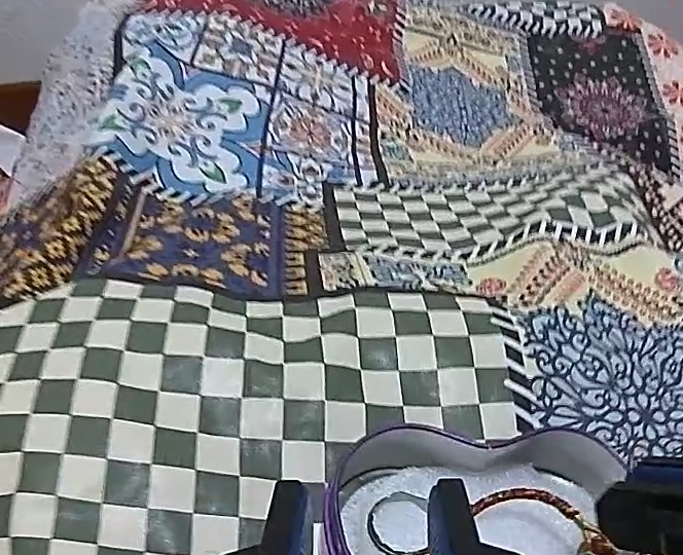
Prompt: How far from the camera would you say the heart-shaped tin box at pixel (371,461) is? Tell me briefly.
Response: Looking through the camera, the heart-shaped tin box at pixel (371,461) is about 186 mm away.

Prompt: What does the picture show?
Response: A robot gripper is over an open purple-rimmed container holding bangle-like rings, on a patchwork-patterned cloth with checks and floral designs.

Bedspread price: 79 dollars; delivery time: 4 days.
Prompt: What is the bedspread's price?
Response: The bedspread's price is 79 dollars.

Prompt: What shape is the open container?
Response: Heart-shaped

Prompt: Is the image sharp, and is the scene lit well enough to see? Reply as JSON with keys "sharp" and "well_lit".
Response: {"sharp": false, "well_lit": true}

